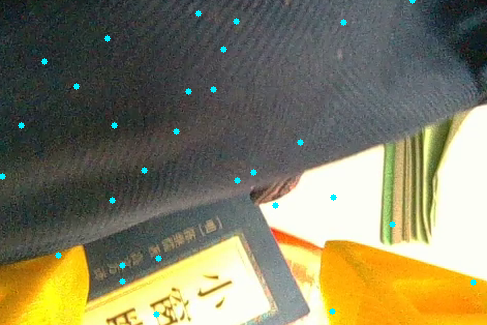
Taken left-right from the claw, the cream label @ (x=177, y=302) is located 10 millimeters to the left.
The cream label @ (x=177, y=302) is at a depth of 164 millimeters.
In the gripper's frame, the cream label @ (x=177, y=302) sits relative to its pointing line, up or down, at 69 millimeters down.
